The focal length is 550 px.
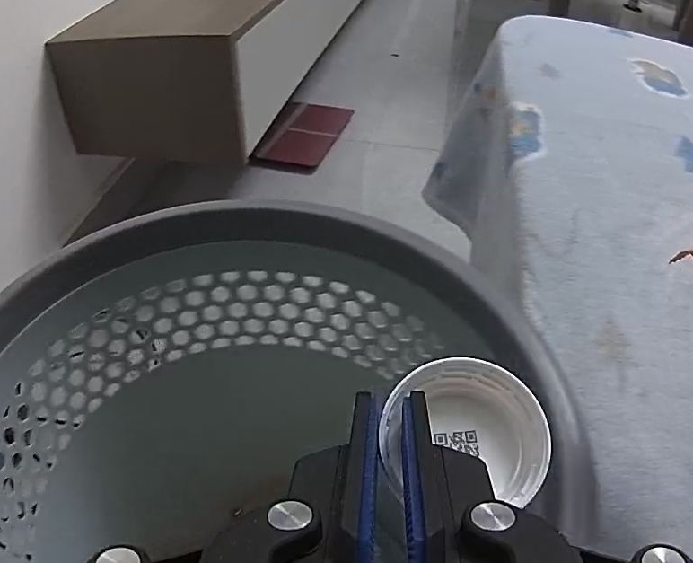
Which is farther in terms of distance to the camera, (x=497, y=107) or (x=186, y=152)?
(x=186, y=152)

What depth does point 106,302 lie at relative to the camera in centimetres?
26.5

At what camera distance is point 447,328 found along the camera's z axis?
241 millimetres

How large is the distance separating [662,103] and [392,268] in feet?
1.095

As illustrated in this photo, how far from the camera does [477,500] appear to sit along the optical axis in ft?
0.280

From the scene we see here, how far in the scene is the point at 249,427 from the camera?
341 millimetres

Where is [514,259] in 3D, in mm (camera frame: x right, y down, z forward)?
(89, -12, 281)

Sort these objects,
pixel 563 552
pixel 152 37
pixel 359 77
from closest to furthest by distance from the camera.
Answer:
pixel 563 552, pixel 152 37, pixel 359 77

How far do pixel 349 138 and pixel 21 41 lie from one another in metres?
0.734

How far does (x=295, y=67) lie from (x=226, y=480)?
31.04 inches

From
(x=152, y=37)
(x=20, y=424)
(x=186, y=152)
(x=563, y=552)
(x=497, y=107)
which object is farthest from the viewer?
(x=186, y=152)

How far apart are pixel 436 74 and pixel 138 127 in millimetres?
966

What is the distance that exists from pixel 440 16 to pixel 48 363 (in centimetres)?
199.7

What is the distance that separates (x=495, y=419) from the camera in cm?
13.1

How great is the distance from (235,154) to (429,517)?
75.8 centimetres

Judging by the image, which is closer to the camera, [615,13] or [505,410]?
[505,410]

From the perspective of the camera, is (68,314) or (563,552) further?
(68,314)

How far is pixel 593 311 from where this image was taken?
23.9 centimetres

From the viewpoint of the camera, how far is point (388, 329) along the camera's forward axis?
27.5 centimetres

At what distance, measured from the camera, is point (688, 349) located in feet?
0.722

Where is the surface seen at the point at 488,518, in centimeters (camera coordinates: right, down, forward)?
(2.1, 3.7, 7.7)

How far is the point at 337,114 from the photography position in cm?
125.8

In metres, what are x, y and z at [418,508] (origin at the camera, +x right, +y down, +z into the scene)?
(0.011, 0.037, 0.085)
